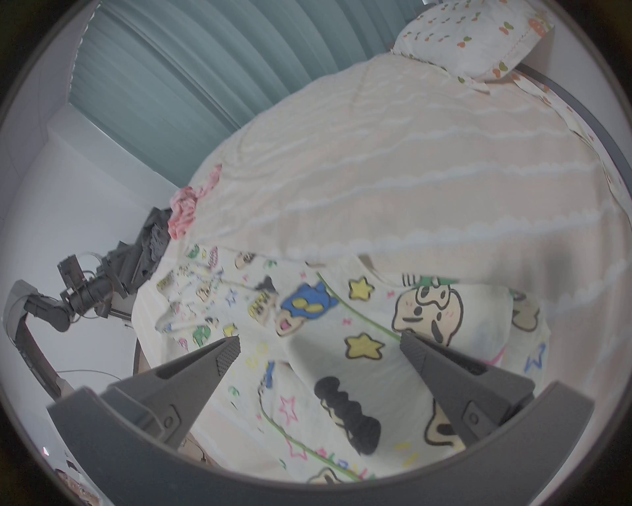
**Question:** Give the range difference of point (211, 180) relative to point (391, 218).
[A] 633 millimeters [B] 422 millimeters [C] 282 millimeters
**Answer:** [B]

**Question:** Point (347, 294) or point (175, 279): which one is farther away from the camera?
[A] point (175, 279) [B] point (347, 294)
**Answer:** [A]

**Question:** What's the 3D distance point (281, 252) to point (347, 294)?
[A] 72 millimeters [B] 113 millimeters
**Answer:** [B]

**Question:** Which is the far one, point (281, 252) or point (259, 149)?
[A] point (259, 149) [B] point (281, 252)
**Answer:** [A]

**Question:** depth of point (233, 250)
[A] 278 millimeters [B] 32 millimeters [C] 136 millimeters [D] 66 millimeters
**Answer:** [A]

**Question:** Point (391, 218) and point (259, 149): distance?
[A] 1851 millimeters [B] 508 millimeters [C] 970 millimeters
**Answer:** [B]

